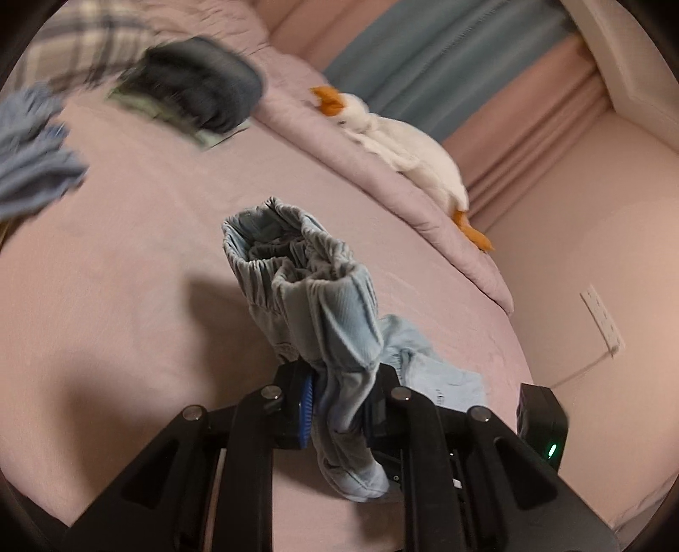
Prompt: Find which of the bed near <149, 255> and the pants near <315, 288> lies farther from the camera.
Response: I think the bed.

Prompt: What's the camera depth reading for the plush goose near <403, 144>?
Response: Roughly 707 mm from the viewpoint.

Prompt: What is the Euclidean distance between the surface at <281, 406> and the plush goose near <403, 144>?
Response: Best guess: 812 mm.

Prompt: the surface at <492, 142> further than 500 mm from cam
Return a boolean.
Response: true

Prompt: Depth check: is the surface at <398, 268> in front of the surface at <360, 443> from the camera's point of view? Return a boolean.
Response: false

